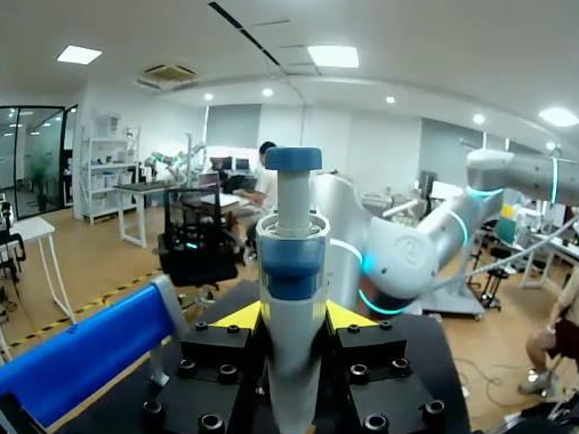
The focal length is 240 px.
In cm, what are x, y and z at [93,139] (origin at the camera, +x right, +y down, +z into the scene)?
(-341.4, -131.0, 301.8)

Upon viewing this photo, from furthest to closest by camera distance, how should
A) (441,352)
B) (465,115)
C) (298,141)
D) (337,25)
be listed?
(298,141) > (465,115) > (337,25) > (441,352)

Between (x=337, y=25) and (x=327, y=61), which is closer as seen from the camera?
(x=337, y=25)

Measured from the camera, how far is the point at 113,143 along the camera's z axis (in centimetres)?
367.5

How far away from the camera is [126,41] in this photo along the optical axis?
6.131 feet

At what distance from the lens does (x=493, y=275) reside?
1808 mm

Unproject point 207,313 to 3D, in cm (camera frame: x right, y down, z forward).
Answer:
(-22.7, 26.9, 60.8)

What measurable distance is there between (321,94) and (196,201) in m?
3.658

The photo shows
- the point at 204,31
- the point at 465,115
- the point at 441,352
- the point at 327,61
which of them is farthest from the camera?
the point at 465,115

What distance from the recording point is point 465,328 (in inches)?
61.56

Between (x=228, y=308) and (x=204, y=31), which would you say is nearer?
(x=228, y=308)

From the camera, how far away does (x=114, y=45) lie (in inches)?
73.23

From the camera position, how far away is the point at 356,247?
283mm

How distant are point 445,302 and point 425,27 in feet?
8.594

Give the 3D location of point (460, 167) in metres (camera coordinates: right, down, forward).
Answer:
(3.853, -1.090, 4.382)

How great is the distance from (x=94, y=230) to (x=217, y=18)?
11.443 feet

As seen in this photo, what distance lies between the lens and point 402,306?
0.991 ft

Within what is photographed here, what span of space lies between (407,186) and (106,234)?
574.9 centimetres

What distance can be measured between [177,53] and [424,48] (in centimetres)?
313.6

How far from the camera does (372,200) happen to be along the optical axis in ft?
11.515

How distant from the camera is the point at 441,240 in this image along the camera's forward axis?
37.1cm

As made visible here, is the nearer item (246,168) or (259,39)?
(259,39)

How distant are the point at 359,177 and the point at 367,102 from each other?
1.642 meters
